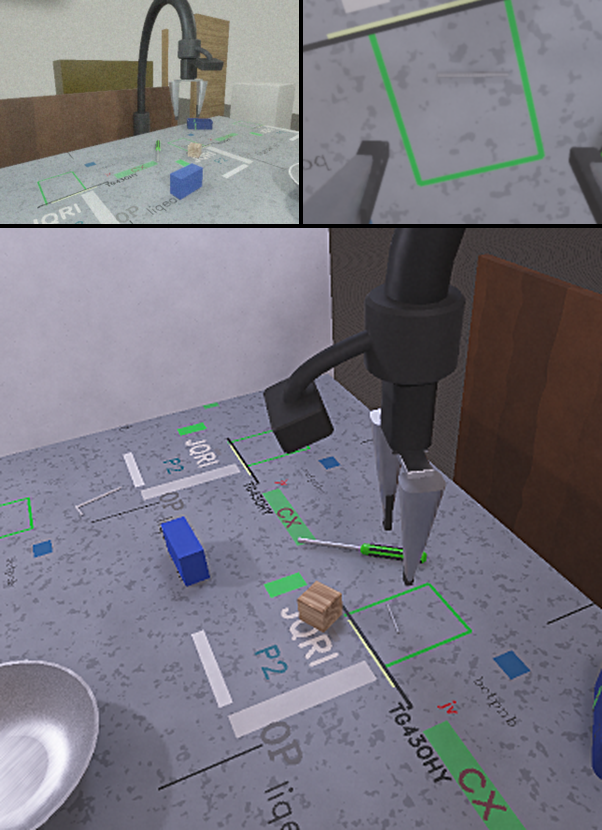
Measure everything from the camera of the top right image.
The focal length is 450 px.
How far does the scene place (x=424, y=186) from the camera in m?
0.281

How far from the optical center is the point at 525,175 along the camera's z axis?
0.278 meters

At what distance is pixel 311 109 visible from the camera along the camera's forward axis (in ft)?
0.860

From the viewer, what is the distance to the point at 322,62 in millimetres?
251

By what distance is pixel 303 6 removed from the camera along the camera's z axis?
0.239 meters

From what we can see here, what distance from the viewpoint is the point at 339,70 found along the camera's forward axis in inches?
9.96
